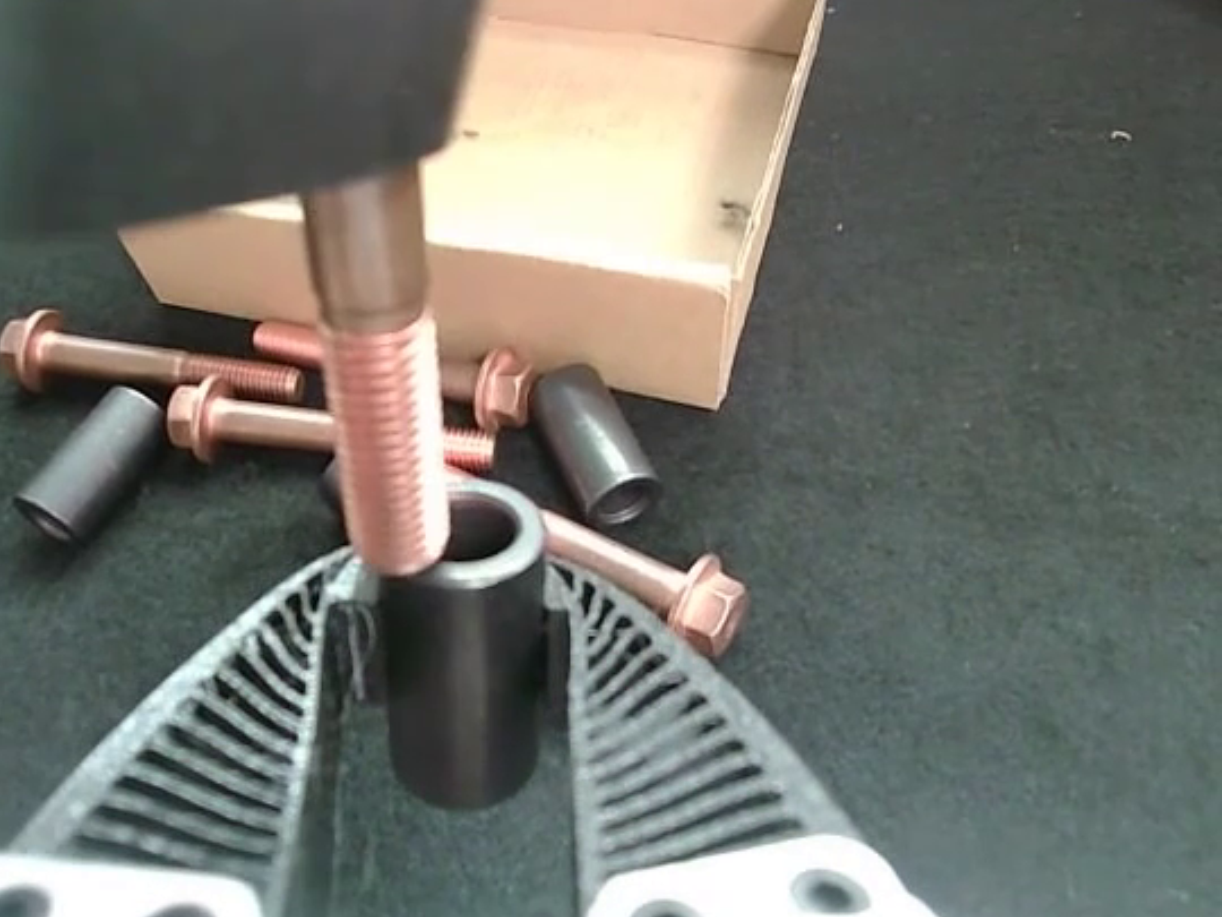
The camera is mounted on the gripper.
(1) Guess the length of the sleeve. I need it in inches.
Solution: 1.5
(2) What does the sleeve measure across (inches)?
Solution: 0.7
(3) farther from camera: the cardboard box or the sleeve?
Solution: cardboard box
